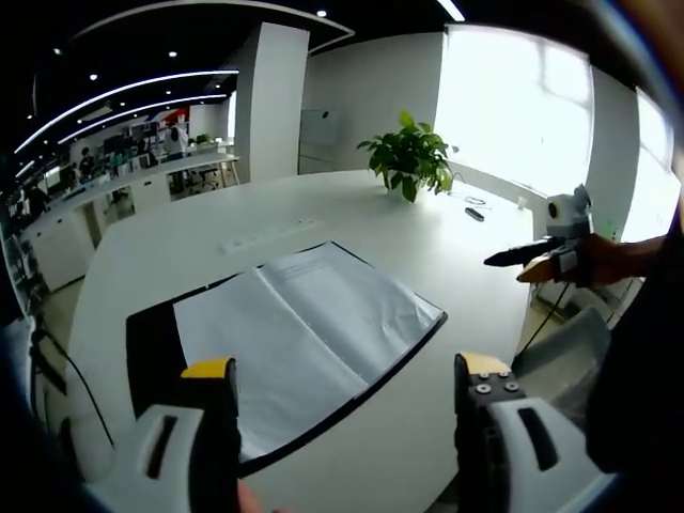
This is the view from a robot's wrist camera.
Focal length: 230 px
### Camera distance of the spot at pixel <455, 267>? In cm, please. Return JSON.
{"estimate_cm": 49.7}

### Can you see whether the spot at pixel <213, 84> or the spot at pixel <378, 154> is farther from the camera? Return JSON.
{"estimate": "spot at pixel <213, 84>"}

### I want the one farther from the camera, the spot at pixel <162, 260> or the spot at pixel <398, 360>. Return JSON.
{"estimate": "spot at pixel <162, 260>"}

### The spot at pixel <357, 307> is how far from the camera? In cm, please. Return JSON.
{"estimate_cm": 35.0}

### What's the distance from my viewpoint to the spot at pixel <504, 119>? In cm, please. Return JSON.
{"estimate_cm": 154.3}

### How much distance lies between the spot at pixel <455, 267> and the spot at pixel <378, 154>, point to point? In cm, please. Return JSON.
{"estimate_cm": 58.6}

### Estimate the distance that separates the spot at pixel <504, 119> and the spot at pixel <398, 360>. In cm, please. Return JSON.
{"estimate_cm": 253.8}

